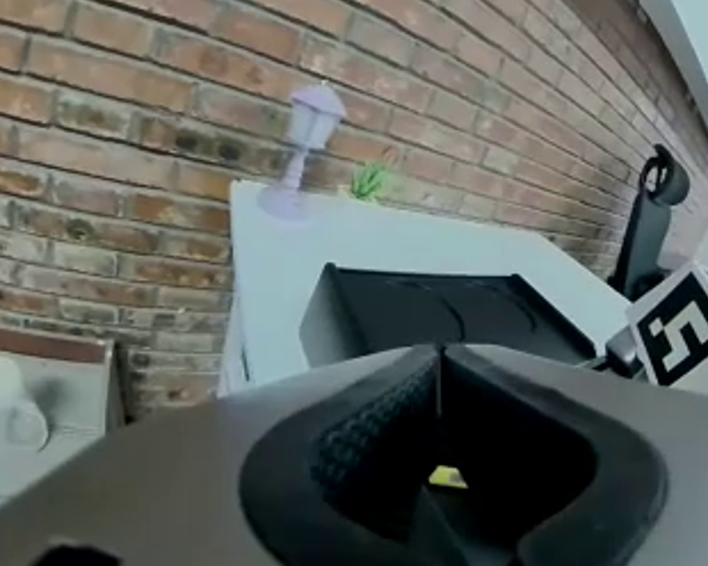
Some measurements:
Question: Let me know whether the box at (407,306) is farther from the camera than 6 in.
Answer: Yes

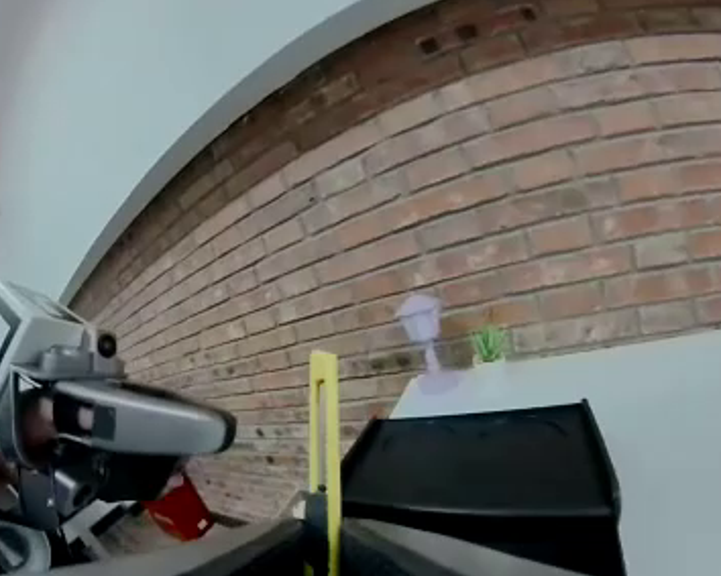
Question: Let me know whether point (320,157) is farther from the camera than 16 in.
Answer: Yes

